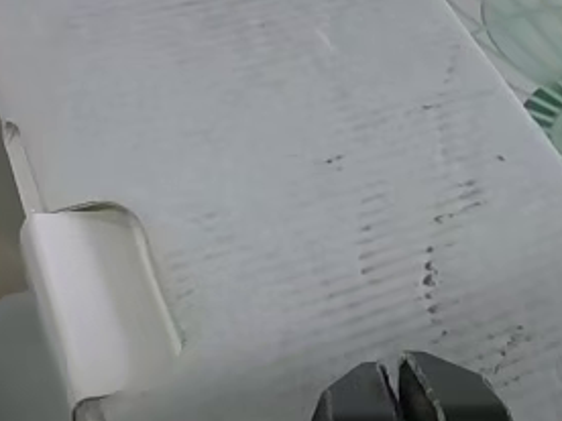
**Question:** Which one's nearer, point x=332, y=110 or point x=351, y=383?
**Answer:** Point x=351, y=383.

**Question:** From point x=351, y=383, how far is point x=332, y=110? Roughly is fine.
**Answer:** 57 millimeters.

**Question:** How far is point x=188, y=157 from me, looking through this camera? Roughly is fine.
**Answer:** 128 millimeters.

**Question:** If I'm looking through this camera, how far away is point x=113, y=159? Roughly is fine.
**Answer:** 127 millimeters.

